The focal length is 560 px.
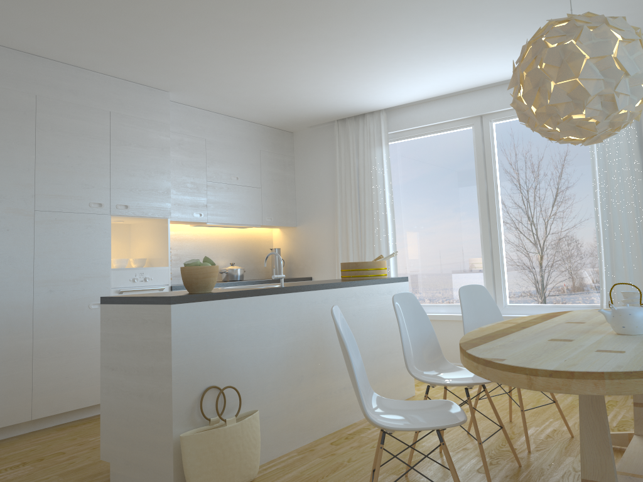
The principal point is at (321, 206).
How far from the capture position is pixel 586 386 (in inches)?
62.9

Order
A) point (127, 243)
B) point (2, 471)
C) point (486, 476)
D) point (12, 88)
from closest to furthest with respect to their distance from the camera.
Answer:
1. point (486, 476)
2. point (2, 471)
3. point (12, 88)
4. point (127, 243)

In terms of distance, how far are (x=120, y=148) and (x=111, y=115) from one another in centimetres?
28

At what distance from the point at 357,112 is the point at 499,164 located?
160cm

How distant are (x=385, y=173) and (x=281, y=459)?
3.41 metres

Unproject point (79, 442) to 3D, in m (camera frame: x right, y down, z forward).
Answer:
(-1.57, 1.53, 3.60)

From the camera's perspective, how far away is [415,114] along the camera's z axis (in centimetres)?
579

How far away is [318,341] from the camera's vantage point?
354 cm

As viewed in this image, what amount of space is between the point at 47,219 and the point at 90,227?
1.12 ft

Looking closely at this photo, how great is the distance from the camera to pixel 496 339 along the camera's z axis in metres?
2.30

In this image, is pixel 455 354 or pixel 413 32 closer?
pixel 413 32

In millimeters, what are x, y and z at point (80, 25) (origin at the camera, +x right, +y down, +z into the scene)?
(-1580, -1185, 3647)

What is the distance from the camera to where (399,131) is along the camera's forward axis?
5.94 meters

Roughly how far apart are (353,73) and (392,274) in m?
2.14

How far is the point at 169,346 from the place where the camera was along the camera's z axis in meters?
2.65

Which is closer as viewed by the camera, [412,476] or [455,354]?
[412,476]

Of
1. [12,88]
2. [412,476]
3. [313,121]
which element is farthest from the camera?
[313,121]

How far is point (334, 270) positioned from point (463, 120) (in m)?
2.16

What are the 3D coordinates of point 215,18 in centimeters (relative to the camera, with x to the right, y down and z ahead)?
(-69, -123, 363)

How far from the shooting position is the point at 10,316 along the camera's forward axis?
12.4ft

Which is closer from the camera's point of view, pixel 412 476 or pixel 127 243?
pixel 412 476

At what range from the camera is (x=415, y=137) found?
231 inches

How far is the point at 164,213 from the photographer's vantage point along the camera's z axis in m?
4.88
